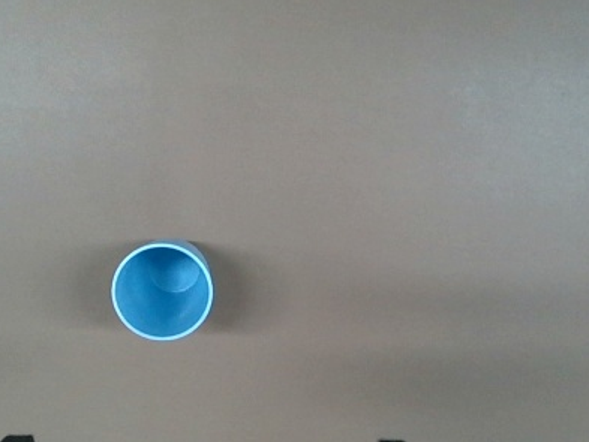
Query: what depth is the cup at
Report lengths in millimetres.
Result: 540 mm
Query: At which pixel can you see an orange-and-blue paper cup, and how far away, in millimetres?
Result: I'd need a view that shows the orange-and-blue paper cup, and this one doesn't.
